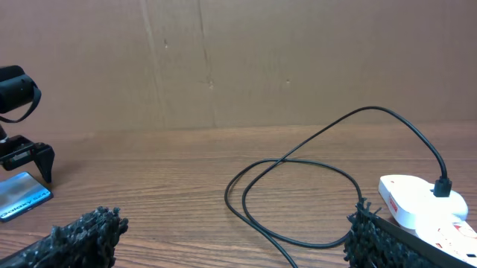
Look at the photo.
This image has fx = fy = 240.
Give the horizontal offset in the image from the fingertips to the red label. Answer in cm. Round it. Digits only. Positive means right.
19
Along the approach axis only, how far from the fingertips to the red label in cm? Round it. Digits only.
16
